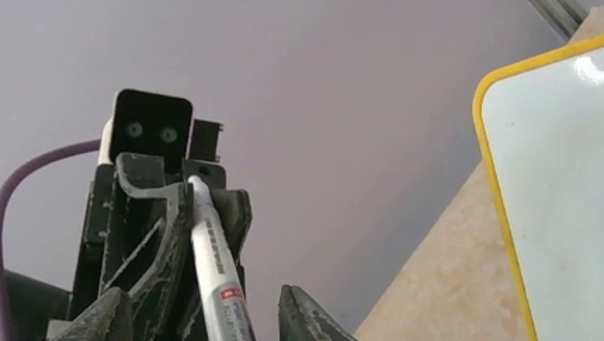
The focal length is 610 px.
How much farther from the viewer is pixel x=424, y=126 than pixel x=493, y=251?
180 mm

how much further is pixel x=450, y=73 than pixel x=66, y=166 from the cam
179 mm

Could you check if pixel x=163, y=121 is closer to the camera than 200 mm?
no

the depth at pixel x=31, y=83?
667 mm

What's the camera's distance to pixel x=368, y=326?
747 mm

